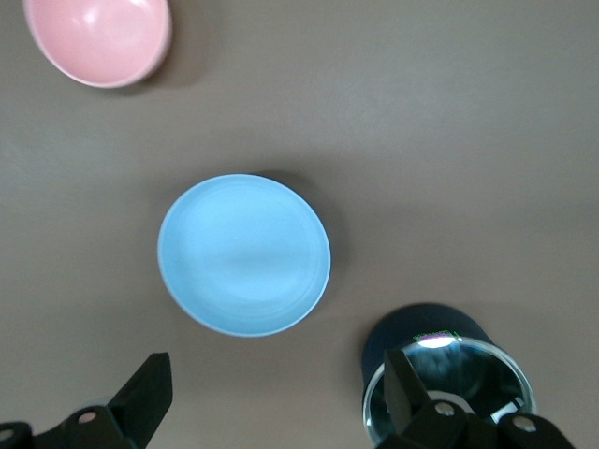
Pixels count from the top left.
Operator: in gripper-cam coordinates, is the pink plate at <105, 42> an up move or a down move?
Robot: up
Operator: sideways move needed to align with the blue plate at <244, 252>? I need it in m. Number only. Positive means right.
Robot: -0.056
Operator: Which way, and how far, should the hand shift sideways to be centered on the pink plate at <105, 42>? I need it in m. Number only. Use signs: + is right.
Robot: -0.199
